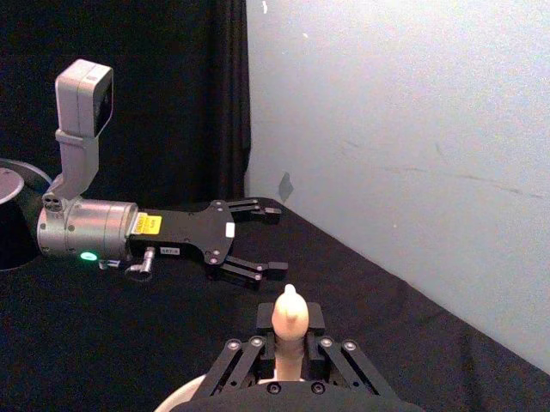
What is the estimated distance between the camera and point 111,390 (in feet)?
1.014

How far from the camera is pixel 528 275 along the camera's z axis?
36.3 cm

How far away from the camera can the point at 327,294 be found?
468 millimetres

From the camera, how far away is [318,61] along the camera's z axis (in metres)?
0.635

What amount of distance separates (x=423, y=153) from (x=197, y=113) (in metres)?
0.652

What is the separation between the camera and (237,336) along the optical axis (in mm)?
385

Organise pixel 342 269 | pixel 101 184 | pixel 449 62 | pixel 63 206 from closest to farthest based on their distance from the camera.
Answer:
pixel 63 206
pixel 449 62
pixel 342 269
pixel 101 184

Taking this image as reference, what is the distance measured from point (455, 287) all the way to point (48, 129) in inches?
34.55

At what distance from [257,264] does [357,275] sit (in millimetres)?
255

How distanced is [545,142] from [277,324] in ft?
1.149

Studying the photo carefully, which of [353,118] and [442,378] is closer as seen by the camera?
[442,378]

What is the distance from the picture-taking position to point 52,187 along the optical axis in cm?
28.2

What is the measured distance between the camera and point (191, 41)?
86.6cm

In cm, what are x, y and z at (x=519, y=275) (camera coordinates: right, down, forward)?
(27.3, 7.6, 37.1)

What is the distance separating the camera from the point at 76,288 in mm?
461

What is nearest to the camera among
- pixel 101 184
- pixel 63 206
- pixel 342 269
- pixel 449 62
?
pixel 63 206

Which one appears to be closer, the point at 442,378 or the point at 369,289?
the point at 442,378

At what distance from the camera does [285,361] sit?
149 mm

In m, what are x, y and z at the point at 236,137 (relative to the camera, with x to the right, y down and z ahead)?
(-0.101, -0.190, 0.939)

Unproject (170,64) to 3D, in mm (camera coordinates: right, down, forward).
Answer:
(-261, -362, 859)

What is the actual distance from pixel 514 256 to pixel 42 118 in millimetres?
922

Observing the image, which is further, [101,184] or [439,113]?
[101,184]

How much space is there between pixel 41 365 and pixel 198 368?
155 mm
